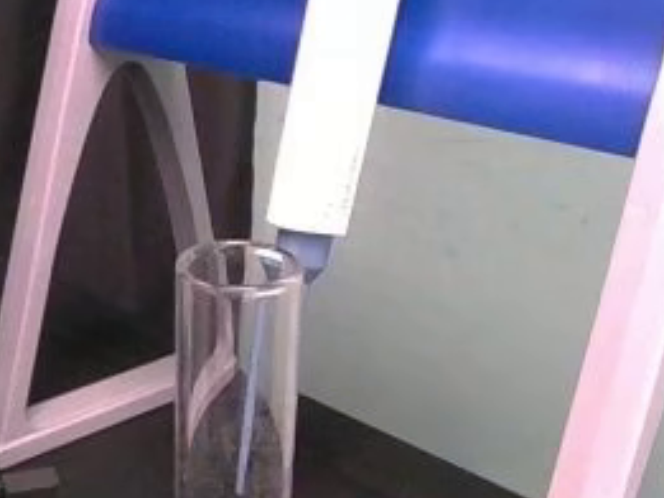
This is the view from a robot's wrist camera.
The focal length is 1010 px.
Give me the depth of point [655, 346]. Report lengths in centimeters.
Somewhere near 28.9 centimeters.
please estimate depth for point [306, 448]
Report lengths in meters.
0.531 meters, roughly.
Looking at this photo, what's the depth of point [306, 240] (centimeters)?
Roughly 34.3 centimeters.
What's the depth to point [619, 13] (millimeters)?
About 305 millimeters from the camera.
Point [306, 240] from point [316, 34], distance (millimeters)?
Roughly 69 millimeters.
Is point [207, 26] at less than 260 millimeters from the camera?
No
